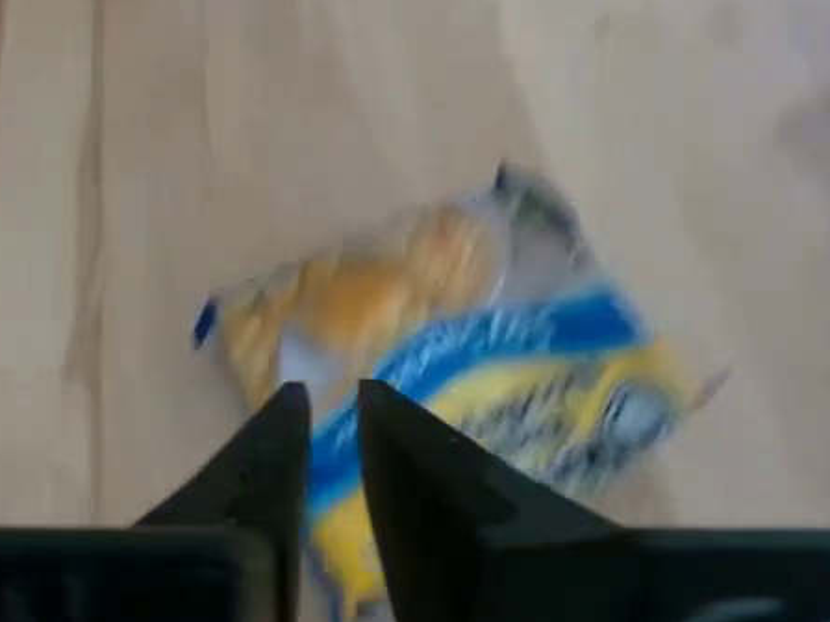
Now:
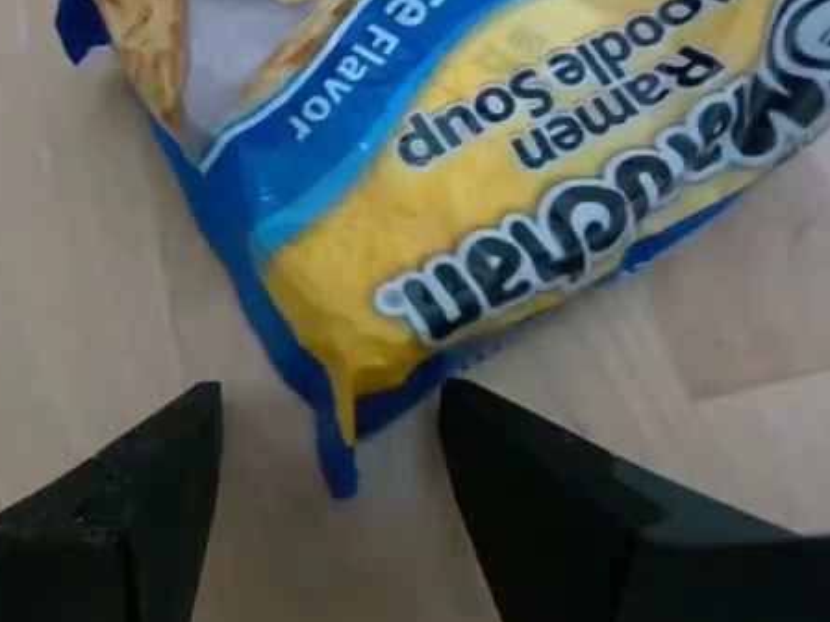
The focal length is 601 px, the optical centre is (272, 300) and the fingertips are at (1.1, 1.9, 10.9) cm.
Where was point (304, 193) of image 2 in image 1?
[339, 484]
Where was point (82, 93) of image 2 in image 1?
[197, 363]
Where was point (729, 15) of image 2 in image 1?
[587, 399]
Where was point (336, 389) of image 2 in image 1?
[345, 596]
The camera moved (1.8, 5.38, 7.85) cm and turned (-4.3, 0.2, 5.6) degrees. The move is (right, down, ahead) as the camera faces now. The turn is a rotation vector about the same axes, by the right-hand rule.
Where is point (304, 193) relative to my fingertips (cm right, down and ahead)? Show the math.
Match in image 1: (339, 484)
Lens distortion: small
Corrected for the turn = (339, 484) rotated by (4.3, -0.2, -5.6) degrees = (351, 429)
Parallax in y = 429 - 193 = 236 px
Pixels from centre = 429 - 300 = 129 px
Depth = (focal length * move down - pixels from centre * move ahead) / parallax = (601 * 5.38 - 129 * 7.85) / 236 = (3233.38 - 1012.65) / 236 = 2220.73 / 236 = 9.4 cm
Right of the camera = (x - centre x) * depth / focal length = (304 - 272) * 9.4 / 601 = 0.5 cm
Down from the camera = (y - centre y) * depth / focal length = (193 - 300) * 9.4 / 601 = -1.7 cm
From the fingertips = (right, down, depth) - fingertips = (0.5, -1.7, 9.4) - (1.1, 1.9, 10.9) = (-0.6, -3.6, -1.5) cm
Would closing now pinch that exact spot? no
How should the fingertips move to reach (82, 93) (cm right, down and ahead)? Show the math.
Match in image 1: (197, 363)
Lens distortion: small
Corrected for the turn = (197, 363) rotated by (4.3, -0.2, -5.6) degrees = (200, 325)
Parallax in y = 325 - 93 = 232 px
Pixels from centre = 325 - 300 = 25 px
Depth = (focal length * move down - pixels from centre * move ahead) / parallax = (601 * 5.38 - 25 * 7.85) / 232 = (3233.38 - 196.25) / 232 = 3037.13 / 232 = 13.1 cm
Right of the camera = (x - centre x) * depth / focal length = (82 - 272) * 13.1 / 601 = -4.1 cm
Down from the camera = (y - centre y) * depth / focal length = (93 - 300) * 13.1 / 601 = -4.5 cm
From the fingertips = (right, down, depth) - fingertips = (-4.1, -4.5, 13.1) - (1.1, 1.9, 10.9) = (-5.2, -6.4, 2.2) cm
Would closing now pinch that exact spot? no
